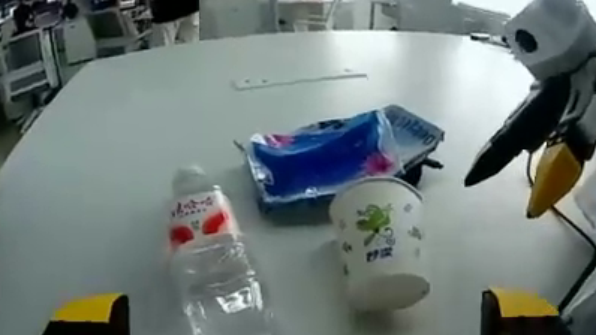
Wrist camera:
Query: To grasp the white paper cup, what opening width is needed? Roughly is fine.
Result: about 56 millimetres
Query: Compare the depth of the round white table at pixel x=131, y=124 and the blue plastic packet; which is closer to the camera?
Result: the blue plastic packet
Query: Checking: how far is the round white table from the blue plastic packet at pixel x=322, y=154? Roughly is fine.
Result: about 339 millimetres
